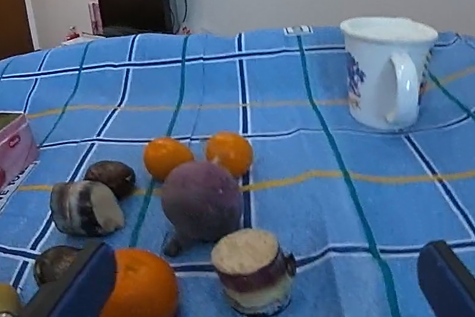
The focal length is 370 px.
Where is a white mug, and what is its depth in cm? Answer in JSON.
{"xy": [386, 51], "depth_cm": 30.4}
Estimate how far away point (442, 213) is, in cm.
23.3
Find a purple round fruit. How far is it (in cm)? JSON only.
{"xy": [202, 199], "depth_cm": 20.3}
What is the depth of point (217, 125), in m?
0.368
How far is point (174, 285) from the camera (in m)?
0.168
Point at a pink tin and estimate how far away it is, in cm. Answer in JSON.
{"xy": [0, 150], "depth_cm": 27.5}
